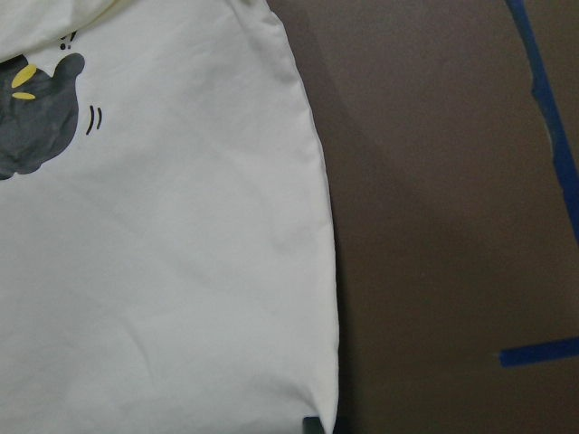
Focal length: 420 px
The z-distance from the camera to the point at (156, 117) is 11 in.
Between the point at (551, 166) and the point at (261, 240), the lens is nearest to the point at (551, 166).
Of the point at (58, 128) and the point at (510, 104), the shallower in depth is the point at (510, 104).
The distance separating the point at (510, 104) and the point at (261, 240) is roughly 6 in.
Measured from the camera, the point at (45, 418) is 12 in away.
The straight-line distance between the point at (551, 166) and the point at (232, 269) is 8 in.
